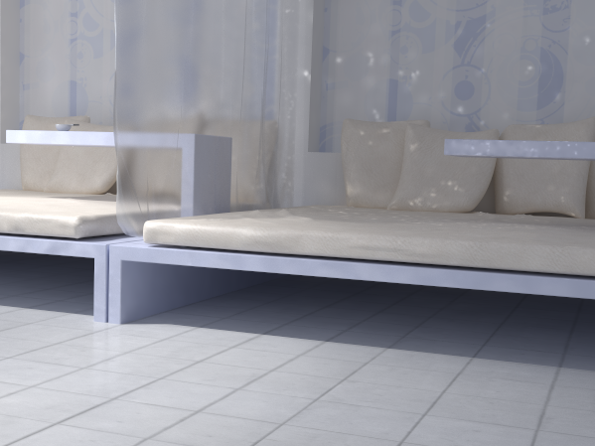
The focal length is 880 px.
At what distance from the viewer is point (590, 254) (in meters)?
2.73

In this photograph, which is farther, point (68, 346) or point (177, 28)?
point (177, 28)

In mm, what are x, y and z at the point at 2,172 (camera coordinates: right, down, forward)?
(-1996, -343, 5921)

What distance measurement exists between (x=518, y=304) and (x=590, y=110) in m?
1.27

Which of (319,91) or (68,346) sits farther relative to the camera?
(319,91)

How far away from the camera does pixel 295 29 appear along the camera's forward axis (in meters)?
5.04

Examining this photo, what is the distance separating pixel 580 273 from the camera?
9.01ft

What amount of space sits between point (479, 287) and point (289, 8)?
2634 mm

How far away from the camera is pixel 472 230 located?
10.6ft

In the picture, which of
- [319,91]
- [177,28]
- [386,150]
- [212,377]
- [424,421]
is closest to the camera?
[424,421]

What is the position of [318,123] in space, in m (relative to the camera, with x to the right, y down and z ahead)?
(0.12, -0.59, 5.31)

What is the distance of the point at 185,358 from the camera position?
2.78 m

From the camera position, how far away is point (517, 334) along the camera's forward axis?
3423mm

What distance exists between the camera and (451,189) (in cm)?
461

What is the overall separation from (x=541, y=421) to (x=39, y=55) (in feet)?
15.6

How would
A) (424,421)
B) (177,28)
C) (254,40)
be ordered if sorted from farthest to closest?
(254,40)
(177,28)
(424,421)

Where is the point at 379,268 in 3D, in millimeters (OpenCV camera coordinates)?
(275, 153, 2948)

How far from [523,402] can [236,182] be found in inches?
91.5

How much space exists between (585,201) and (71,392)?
10.1ft

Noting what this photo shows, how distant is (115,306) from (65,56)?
3.12 m

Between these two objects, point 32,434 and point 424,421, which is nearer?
point 32,434

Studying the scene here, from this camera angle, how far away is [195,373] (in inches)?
101

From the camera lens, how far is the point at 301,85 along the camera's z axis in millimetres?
5154
